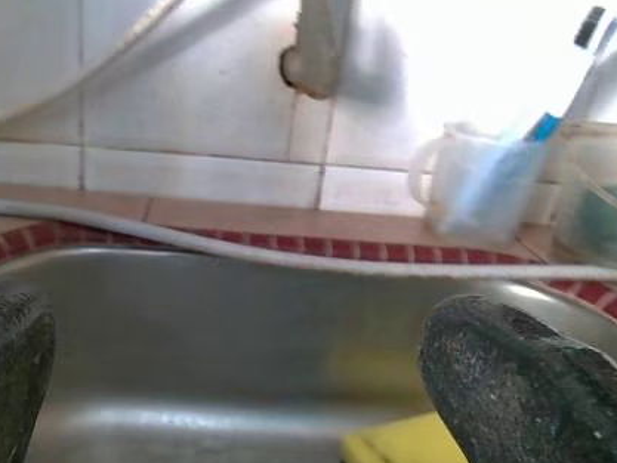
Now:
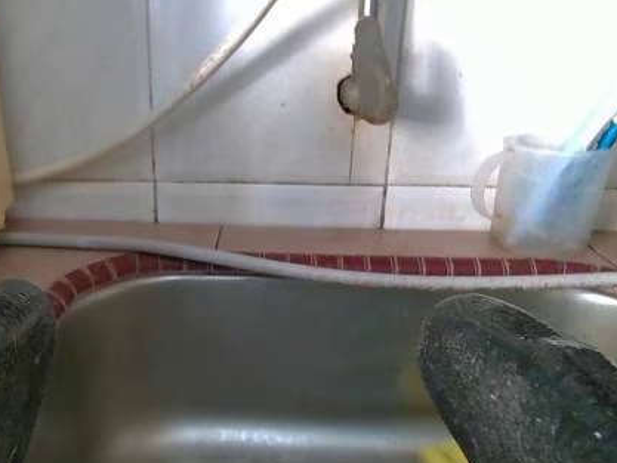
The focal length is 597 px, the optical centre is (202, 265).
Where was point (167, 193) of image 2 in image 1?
[95, 159]
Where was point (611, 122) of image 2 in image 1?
[548, 114]
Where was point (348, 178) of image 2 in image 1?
[286, 154]
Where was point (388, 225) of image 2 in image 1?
[323, 206]
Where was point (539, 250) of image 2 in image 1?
[469, 240]
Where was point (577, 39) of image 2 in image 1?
[521, 27]
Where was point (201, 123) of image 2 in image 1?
[134, 85]
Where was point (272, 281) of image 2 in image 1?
[202, 259]
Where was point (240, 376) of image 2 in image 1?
[163, 357]
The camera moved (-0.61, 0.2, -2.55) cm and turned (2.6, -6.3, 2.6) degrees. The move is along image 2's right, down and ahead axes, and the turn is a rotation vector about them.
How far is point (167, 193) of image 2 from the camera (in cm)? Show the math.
Match in image 1: (95, 159)
Lens distortion: small
With the camera's turn undone = (95, 159) rotated by (-2.6, 6.3, -2.6) degrees = (158, 191)
Parallax in x = 158 - 167 = -9 px, too small to triangulate
Estimated depth ~ 50.5 cm
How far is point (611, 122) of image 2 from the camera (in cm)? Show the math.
Match in image 1: (548, 114)
Lens distortion: small
With the camera's turn undone = (548, 114) rotated by (-2.6, 6.3, -2.6) degrees = (630, 115)
Parallax in x = 630 - 611 = 19 px
Pixels from centre = 630 - 202 = 428 px
Depth = (focal length * move right - pixels from centre * move ahead) / parallax = (597 * (-0.61) - 428 * (-2.55)) / 19 = (-364.17 - (-1091.4)) / 19 = 727.23 / 19 = 38.3 cm
